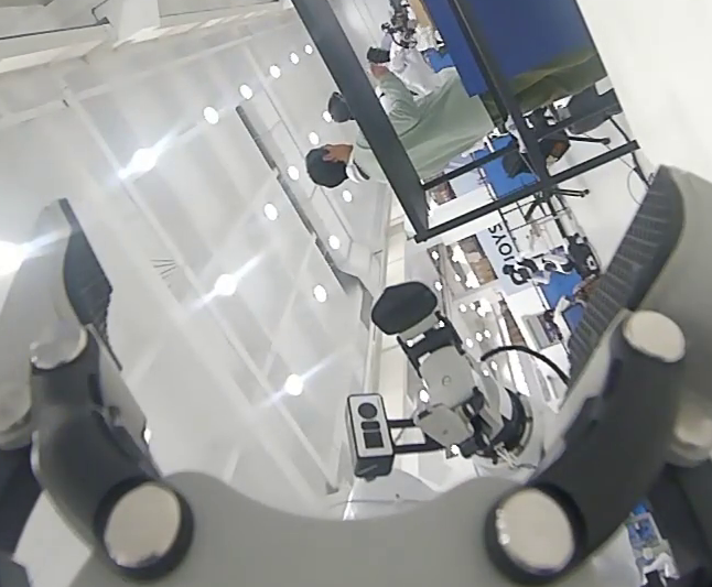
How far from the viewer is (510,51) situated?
1.599 m

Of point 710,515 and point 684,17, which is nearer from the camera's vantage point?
point 710,515

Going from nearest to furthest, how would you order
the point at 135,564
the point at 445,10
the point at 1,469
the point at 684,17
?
the point at 135,564 < the point at 1,469 < the point at 684,17 < the point at 445,10

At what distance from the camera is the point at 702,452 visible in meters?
0.082

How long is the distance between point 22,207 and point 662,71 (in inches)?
188.72

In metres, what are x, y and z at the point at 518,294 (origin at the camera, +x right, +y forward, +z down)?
(1.584, 5.231, -0.007)

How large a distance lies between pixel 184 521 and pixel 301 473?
230.59 inches

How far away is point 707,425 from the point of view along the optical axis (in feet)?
0.271

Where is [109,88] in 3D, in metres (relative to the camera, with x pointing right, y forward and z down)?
(-2.366, 4.753, -1.954)

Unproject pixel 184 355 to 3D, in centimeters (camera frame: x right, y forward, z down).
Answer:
(-145.5, 477.8, 53.7)

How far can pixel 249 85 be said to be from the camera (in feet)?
20.743

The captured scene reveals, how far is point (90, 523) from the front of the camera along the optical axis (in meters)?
0.072

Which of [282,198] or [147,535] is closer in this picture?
[147,535]

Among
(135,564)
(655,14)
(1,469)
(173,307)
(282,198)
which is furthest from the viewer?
(282,198)

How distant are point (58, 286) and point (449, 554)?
7.5 centimetres

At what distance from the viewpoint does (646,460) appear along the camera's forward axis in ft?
0.248

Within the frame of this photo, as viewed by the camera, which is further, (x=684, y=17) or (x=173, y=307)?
(x=173, y=307)

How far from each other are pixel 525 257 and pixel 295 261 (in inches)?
104.06

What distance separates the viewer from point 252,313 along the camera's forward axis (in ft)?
18.473

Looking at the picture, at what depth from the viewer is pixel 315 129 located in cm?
685.5

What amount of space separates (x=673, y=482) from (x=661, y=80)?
51.1cm

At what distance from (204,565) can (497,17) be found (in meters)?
1.785

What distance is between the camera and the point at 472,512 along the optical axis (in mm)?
69
